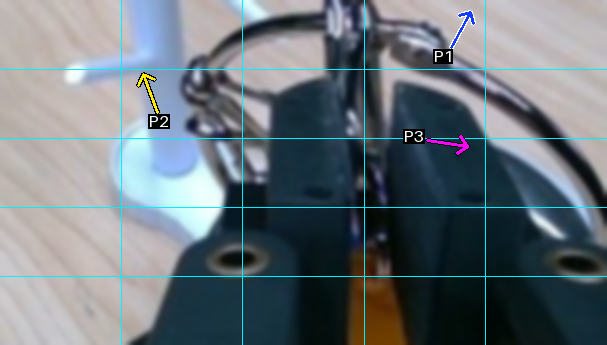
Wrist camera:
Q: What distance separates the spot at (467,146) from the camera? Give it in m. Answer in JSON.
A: {"result_m": 0.089}
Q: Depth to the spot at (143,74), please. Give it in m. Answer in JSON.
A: {"result_m": 0.287}
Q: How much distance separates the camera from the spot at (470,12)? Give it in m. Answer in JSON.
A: {"result_m": 0.431}
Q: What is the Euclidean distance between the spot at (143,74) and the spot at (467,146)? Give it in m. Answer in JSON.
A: {"result_m": 0.216}
